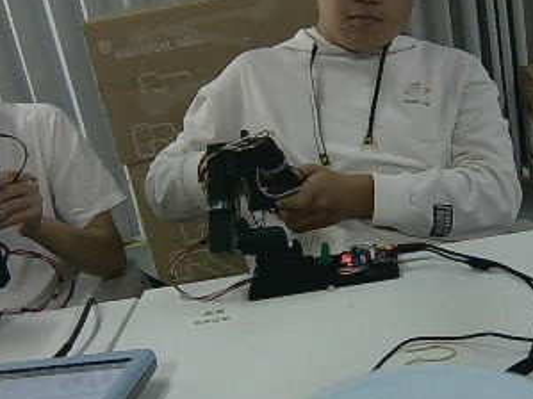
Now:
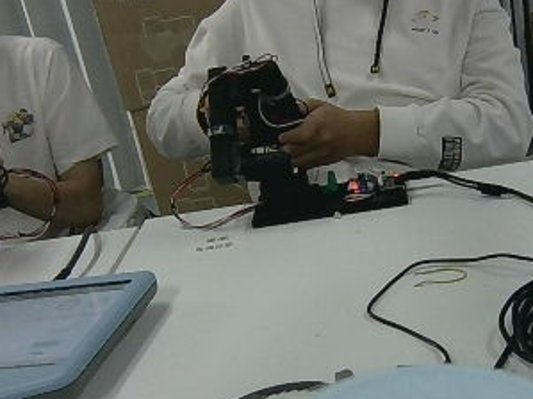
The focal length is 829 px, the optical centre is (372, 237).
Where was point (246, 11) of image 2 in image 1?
[245, 82]
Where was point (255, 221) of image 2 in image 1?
[252, 294]
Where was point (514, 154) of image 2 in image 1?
[503, 222]
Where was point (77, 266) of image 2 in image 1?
[78, 340]
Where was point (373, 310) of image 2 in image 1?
hidden
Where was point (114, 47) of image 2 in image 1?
[112, 102]
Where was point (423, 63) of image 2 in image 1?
[414, 134]
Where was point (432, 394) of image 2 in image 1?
moved
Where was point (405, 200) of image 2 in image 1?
[397, 273]
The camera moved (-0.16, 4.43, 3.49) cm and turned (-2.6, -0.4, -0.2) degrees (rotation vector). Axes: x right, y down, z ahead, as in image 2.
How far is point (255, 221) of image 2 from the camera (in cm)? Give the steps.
Same point in image 1: (252, 294)
Lens distortion: small
Without the rotation = (252, 294) rotated by (2.6, 0.4, 0.2) degrees = (258, 256)
Parallax in y = 256 - 221 = 35 px
Pixels from centre = 256 - 237 = 19 px
Depth = (focal length * move down - pixels from centre * move ahead) / parallax = (829 * 4.43 - 19 * 3.49) / 35 = (3672.47 - 66.31) / 35 = 3606.16 / 35 = 103.0 cm
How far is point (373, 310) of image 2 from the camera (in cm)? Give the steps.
Same point in image 1: hidden, so can't triangulate
Estimated depth: about 79.9 cm
